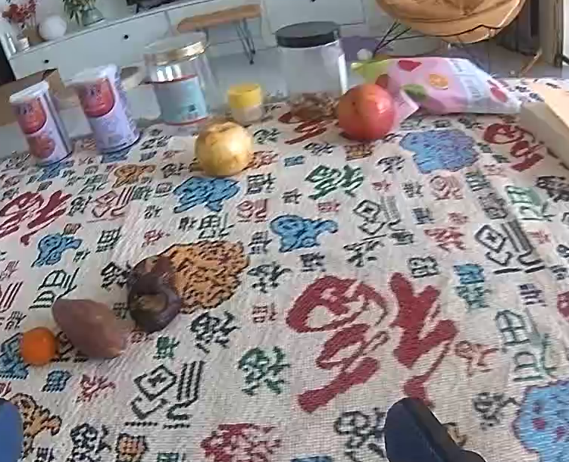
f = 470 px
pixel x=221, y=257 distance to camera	0.406 m
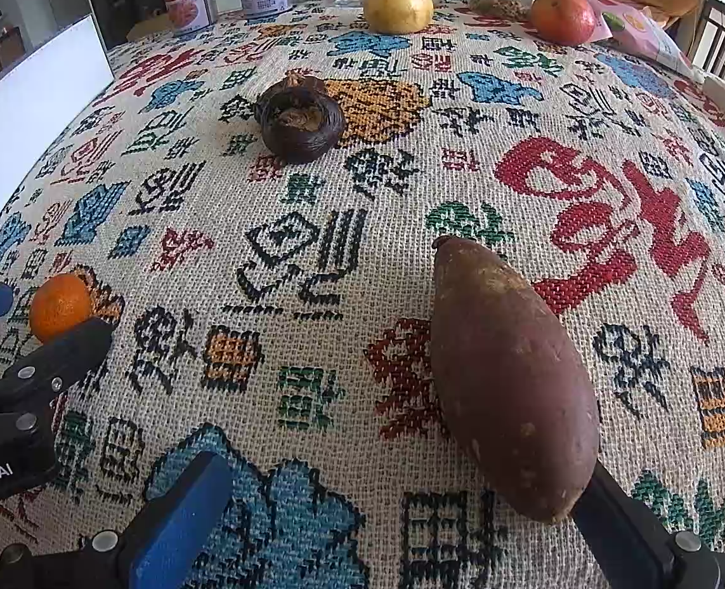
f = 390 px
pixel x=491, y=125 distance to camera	0.198 m
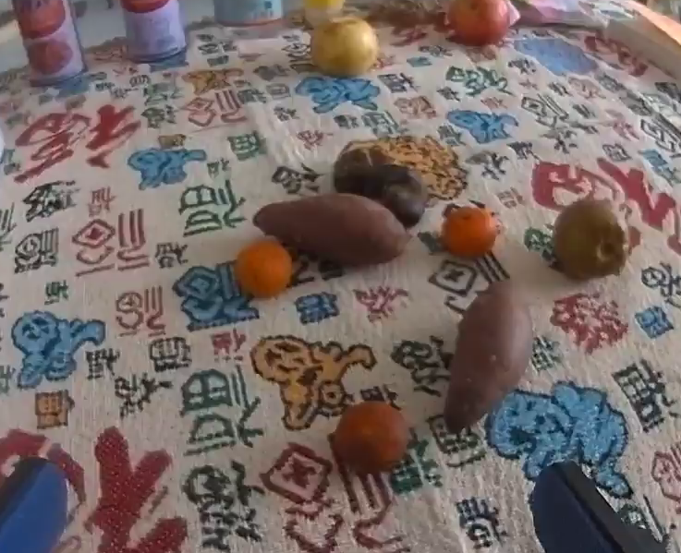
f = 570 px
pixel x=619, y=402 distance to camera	0.267 m
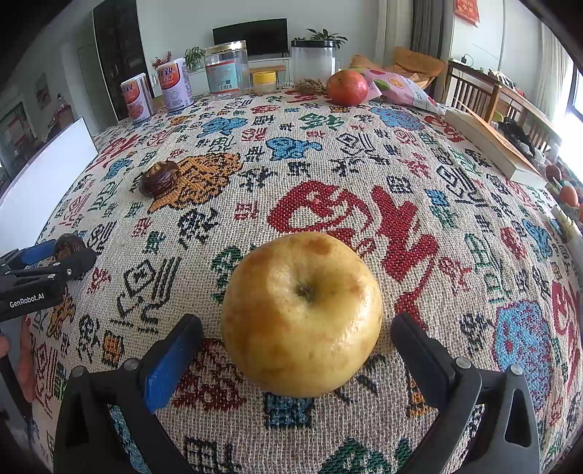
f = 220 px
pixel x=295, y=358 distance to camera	0.064 m
